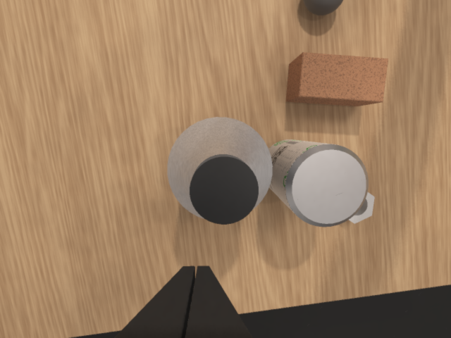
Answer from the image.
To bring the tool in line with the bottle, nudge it right.
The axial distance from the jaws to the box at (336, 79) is 6.0 inches.
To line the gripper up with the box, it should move 4.9 inches to the right and 4.9 inches up.
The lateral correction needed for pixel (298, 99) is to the right.
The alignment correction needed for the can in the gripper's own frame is 3.4 inches to the right and 1.4 inches up.
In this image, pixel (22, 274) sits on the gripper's left.
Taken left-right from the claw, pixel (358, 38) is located 6.7 inches to the right.
